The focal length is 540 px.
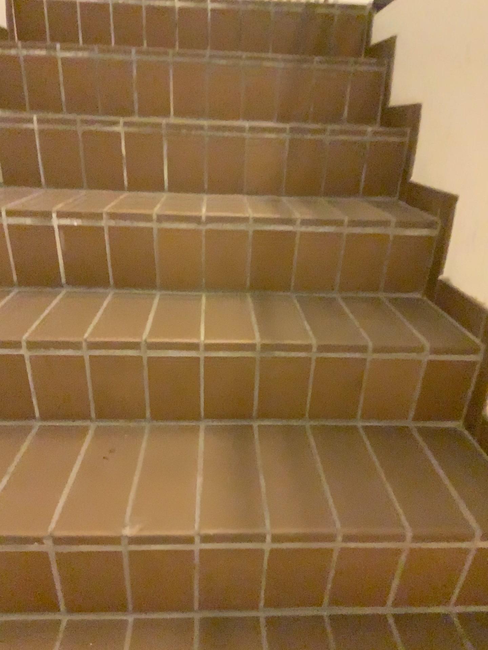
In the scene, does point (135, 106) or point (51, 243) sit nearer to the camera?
point (51, 243)

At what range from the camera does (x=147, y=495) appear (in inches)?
33.8

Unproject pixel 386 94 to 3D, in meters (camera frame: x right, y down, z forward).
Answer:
(0.43, -0.67, 1.60)

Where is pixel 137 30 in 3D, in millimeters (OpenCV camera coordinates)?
(-341, -927, 1726)

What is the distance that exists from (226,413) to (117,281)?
1.33 feet

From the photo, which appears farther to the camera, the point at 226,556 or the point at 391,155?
the point at 391,155

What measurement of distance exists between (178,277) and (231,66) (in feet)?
2.47

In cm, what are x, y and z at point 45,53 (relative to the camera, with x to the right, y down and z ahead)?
(-56, -75, 152)

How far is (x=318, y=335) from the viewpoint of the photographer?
3.33 feet

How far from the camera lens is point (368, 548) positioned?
0.80 metres

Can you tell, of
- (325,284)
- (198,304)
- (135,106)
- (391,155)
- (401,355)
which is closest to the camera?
(401,355)

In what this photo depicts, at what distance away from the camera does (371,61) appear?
158 cm

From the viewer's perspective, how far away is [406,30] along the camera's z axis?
1.46 meters

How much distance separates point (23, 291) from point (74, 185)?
0.36 meters

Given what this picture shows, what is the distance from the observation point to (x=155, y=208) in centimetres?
116

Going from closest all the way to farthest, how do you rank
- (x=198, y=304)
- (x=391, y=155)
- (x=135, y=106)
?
(x=198, y=304), (x=391, y=155), (x=135, y=106)

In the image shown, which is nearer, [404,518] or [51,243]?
[404,518]

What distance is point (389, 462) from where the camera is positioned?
37.7 inches

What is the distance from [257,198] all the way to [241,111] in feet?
1.38

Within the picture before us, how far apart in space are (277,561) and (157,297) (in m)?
0.60

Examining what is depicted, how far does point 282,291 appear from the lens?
1233 mm

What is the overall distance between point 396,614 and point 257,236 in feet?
2.50

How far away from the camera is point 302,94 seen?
1584 mm
